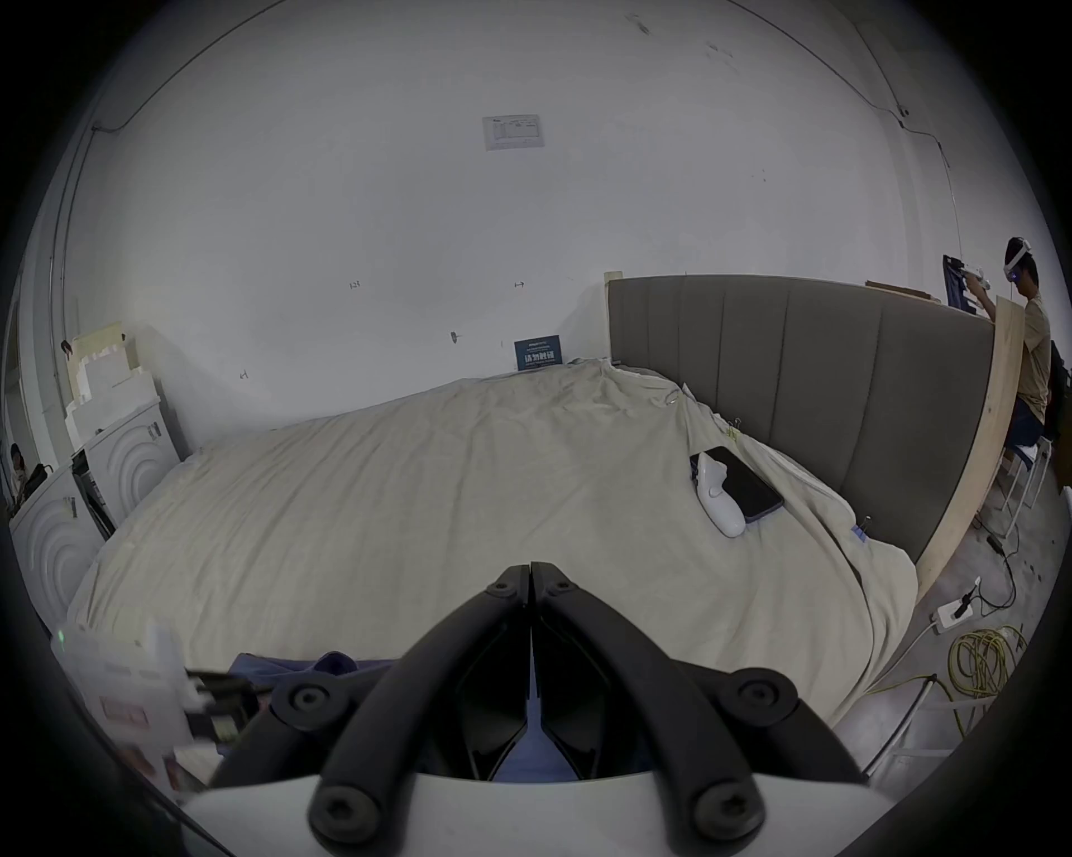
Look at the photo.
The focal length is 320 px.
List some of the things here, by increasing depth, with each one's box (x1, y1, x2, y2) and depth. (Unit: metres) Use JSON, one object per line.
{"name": "black tablet", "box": [706, 446, 784, 522], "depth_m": 0.374}
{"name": "beige bed sheet", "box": [73, 360, 916, 722], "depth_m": 0.441}
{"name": "dark blue sign", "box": [514, 335, 563, 370], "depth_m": 1.219}

